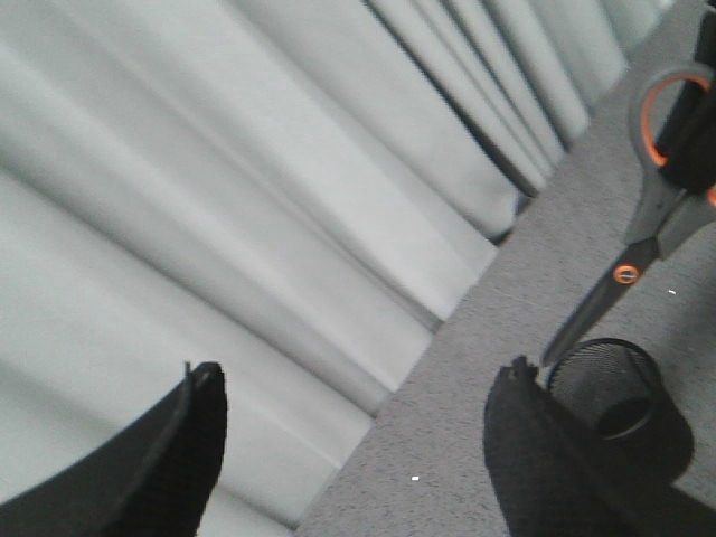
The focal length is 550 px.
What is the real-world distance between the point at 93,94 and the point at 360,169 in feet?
0.874

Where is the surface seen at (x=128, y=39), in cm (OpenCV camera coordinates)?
(-20.4, -18.3, 49.3)

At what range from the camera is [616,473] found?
7.6 centimetres

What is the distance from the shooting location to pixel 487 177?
2.500 feet

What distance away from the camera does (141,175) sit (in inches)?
19.52

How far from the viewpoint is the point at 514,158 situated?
0.759m

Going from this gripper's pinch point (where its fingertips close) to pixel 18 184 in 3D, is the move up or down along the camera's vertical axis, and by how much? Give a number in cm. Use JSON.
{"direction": "up", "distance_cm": 8.4}

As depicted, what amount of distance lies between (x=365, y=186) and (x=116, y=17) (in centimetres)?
28.6

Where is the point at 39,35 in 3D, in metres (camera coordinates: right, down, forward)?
(-0.253, -0.167, 0.441)

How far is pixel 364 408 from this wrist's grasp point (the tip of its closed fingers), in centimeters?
60.8

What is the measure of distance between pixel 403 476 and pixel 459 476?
2.76 inches

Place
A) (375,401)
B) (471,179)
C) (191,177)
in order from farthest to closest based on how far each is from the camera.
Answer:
(471,179) > (375,401) > (191,177)

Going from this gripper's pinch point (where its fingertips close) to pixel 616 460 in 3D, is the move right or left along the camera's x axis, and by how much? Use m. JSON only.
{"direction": "right", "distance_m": 0.037}

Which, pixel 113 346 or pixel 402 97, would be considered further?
pixel 402 97

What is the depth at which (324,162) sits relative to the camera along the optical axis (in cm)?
59.0

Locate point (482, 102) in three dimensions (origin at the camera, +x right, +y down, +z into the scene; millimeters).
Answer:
(156, -181, 697)

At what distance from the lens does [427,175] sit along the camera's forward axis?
712 millimetres

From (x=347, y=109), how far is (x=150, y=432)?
55.8 centimetres

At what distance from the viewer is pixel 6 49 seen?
421 millimetres

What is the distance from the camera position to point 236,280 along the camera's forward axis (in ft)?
1.912

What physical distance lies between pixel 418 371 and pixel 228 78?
411 mm

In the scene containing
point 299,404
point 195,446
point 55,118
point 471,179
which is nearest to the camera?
point 195,446

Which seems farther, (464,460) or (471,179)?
(471,179)

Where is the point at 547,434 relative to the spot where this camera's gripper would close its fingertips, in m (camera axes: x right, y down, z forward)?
(0.030, -0.004, -0.030)

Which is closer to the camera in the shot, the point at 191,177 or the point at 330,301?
the point at 191,177

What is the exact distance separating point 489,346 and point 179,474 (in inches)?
23.73

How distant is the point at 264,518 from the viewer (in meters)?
0.647
